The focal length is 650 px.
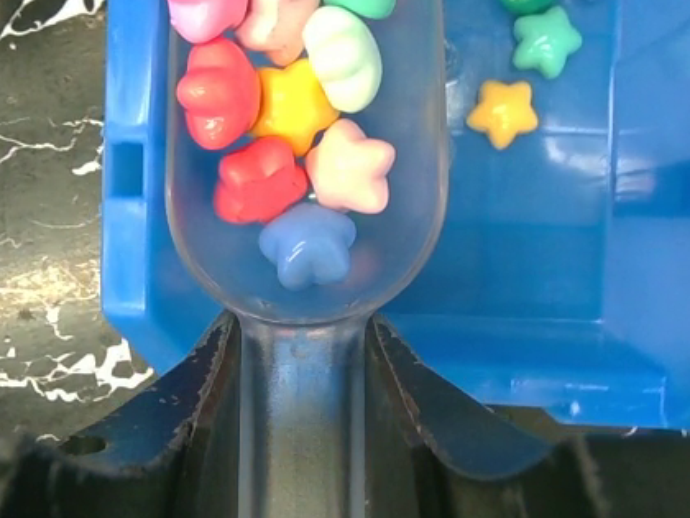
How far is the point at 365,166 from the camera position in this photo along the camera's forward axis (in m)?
0.15

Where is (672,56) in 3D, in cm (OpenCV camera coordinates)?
(10.2, -6.3, 20.2)

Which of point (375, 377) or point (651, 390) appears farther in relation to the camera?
point (651, 390)

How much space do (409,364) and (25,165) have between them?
0.23 meters

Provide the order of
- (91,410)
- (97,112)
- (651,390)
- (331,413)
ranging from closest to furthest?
(331,413), (651,390), (97,112), (91,410)

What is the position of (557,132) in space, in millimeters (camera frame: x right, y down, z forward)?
(80, -48, 245)

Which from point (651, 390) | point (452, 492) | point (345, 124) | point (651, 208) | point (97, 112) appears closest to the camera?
point (452, 492)

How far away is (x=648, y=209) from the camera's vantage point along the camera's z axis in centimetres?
21.5

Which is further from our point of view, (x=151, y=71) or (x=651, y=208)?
(x=651, y=208)

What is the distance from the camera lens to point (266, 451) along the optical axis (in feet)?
0.42

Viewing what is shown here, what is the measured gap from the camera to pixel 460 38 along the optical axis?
0.24m

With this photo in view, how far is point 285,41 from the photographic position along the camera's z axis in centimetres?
14.2

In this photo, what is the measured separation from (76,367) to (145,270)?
0.601ft

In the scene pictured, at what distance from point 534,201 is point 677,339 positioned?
0.267 ft

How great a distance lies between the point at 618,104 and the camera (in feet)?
0.79

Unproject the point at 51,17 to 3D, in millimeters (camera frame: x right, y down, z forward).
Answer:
(-127, -104, 268)

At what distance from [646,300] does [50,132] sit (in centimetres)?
24.5

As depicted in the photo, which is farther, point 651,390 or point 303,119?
point 651,390

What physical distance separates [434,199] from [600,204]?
0.13 m

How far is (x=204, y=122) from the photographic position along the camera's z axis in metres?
0.14

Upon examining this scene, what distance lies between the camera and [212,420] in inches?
3.41

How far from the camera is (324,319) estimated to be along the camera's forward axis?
13.0cm

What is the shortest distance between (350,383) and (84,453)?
2.66 inches
